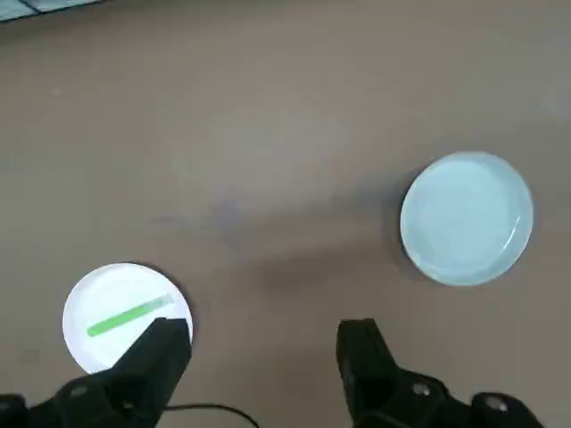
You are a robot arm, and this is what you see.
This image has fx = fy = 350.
point (194, 316) observed depth: 500mm
viewer distance to the green marker at (130, 316): 497mm
the blue plate at (466, 219) camera range: 482mm
point (33, 130) z distance from camera: 475mm
lens-to-point (241, 202) distance: 485mm
point (226, 124) z distance from camera: 474mm
